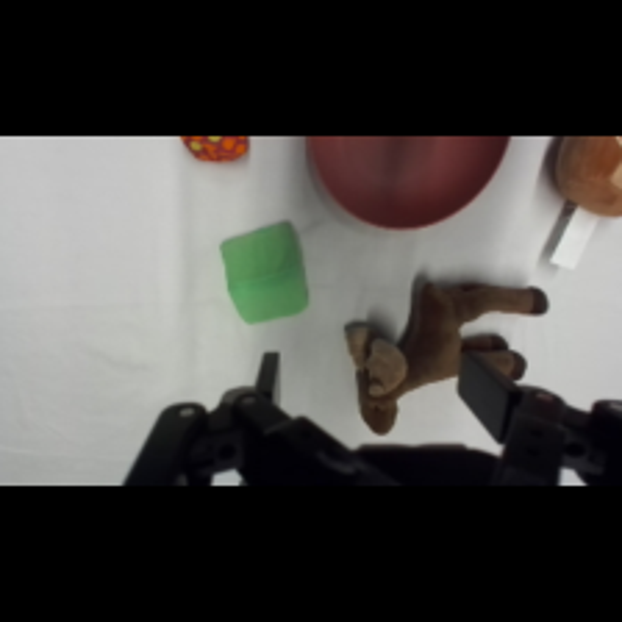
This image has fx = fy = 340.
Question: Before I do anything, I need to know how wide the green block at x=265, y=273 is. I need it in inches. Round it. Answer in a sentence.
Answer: From the image, the width of the green block at x=265, y=273 is estimated at 3 inches.

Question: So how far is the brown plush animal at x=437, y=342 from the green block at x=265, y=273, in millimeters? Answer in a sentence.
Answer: Between the brown plush animal at x=437, y=342 and the green block at x=265, y=273, the distance is 196 millimeters.

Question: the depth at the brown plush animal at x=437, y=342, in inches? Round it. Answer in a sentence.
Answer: The brown plush animal at x=437, y=342 appears at a camera distance of 14 inches.

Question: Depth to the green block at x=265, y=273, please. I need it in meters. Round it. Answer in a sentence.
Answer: The green block at x=265, y=273 sits 0.34 meters from the camera.

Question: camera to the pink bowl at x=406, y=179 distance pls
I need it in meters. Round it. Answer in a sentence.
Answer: The z-distance from the camera to the pink bowl at x=406, y=179 is 0.35 meters.

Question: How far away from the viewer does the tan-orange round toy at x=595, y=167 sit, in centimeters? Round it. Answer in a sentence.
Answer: In camera coordinates, the tan-orange round toy at x=595, y=167 has a depth of 29 centimeters.

